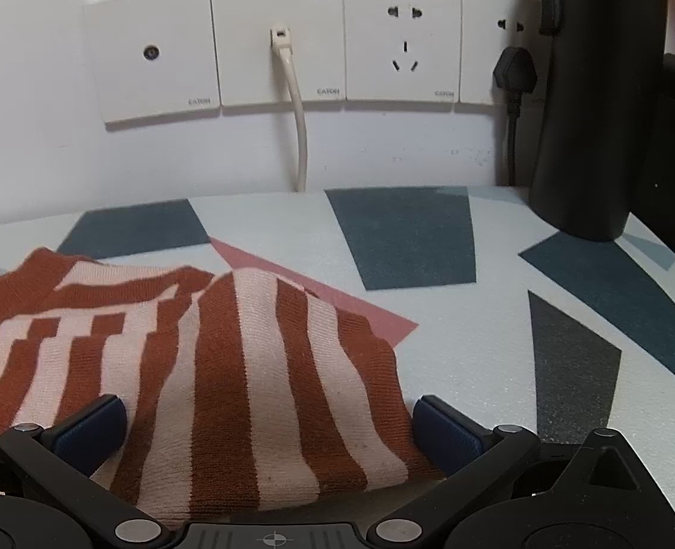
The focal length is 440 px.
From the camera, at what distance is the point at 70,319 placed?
0.592 feet

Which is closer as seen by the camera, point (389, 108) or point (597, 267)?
point (597, 267)

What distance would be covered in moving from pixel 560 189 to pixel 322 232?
0.559ft

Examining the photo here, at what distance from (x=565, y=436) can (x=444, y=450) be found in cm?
7.9

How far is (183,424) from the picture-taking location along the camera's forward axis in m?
0.110

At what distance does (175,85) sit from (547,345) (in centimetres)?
27.5

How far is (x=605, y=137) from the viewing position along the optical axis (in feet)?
0.795

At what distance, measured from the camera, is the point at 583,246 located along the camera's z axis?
27.2 centimetres

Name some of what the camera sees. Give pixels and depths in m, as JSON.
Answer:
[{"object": "table cover", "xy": [498, 357], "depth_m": 0.189}, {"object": "black bottle", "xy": [593, 72], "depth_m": 0.225}]

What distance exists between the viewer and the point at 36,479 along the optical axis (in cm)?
5.9

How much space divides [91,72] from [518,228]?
0.312m

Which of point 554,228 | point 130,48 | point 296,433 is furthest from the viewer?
point 554,228

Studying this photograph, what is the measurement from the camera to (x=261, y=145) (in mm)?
307

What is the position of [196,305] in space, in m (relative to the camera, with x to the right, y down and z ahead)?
(-0.048, 0.010, 0.144)

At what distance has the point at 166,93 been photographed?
26.9cm

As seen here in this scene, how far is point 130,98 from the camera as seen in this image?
265mm

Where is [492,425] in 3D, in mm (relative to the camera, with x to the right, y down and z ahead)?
(63, 58, 159)

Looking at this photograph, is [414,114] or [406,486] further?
[414,114]
